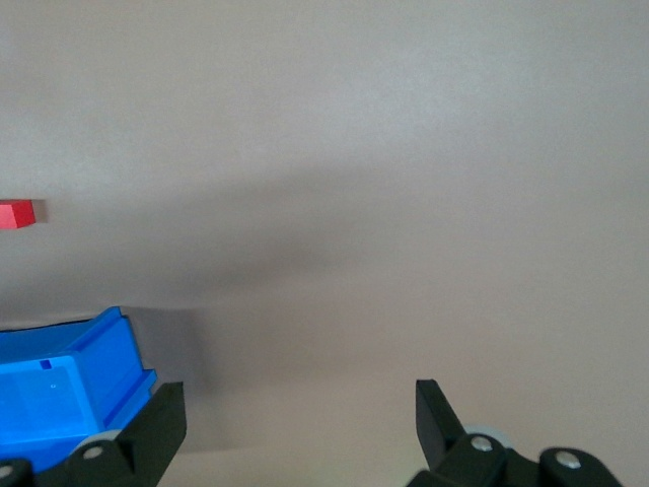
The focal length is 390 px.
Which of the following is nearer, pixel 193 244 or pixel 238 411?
pixel 193 244

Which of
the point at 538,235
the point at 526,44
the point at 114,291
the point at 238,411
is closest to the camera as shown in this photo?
the point at 526,44

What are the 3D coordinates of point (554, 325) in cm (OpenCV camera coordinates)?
(34.2, 12.0, 58.6)

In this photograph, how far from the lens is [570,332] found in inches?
23.12

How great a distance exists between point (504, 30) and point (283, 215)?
370 millimetres

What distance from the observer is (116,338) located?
1.877ft

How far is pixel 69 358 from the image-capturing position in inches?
18.17

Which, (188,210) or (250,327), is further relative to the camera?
(250,327)

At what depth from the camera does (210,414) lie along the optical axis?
0.65m

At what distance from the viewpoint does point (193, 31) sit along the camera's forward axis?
502 mm

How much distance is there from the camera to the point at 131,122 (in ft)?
1.76

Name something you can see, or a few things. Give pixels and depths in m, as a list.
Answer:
- red cube (17, 212): 0.548 m

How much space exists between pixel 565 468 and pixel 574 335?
0.59 meters

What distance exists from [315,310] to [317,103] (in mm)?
297

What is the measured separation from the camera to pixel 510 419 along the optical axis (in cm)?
63.1

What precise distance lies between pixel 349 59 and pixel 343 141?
103 millimetres

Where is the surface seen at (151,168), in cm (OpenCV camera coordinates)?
(-24.7, -10.7, 55.1)

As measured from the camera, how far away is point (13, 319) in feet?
2.05
